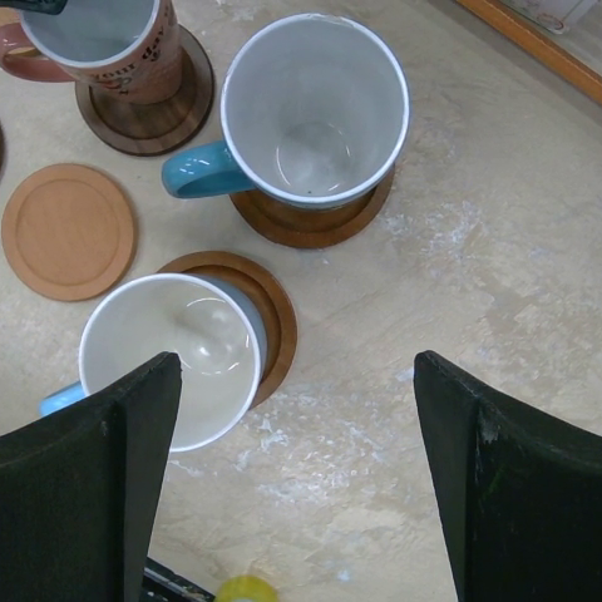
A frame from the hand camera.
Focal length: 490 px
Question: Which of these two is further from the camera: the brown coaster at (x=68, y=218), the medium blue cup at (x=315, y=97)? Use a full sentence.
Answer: Of the brown coaster at (x=68, y=218) and the medium blue cup at (x=315, y=97), the one sitting further away is the brown coaster.

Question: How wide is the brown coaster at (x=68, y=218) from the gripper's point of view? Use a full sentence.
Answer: The breadth of the brown coaster at (x=68, y=218) is about 0.089 m.

